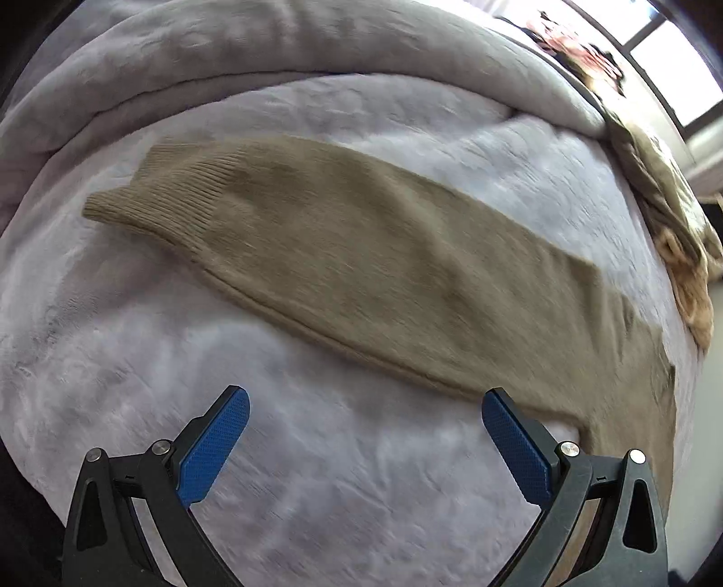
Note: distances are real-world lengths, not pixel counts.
- point-to-point distance the spot at pixel <207, 298>–the spot at pixel <420, 319>: 12.0 centimetres.
- point-to-point distance the spot at pixel <244, 477>–the spot at pixel <145, 368>: 7.8 centimetres.
- point-to-point distance the spot at pixel <134, 358>–the spot at pixel <470, 95>: 38.6 centimetres.
- the spot at pixel <145, 368> camera depth: 11.4 centimetres.
- farther object (the spot at pixel <207, 298> | the spot at pixel <470, 95>): The spot at pixel <470, 95>.
- deeper object, the spot at pixel <473, 123> vs the spot at pixel <420, 319>: The spot at pixel <473, 123>.
- the spot at pixel <134, 358> distance from lens: 11.3 centimetres.
- the spot at pixel <244, 477> distance from viewpoint: 11.4 centimetres.
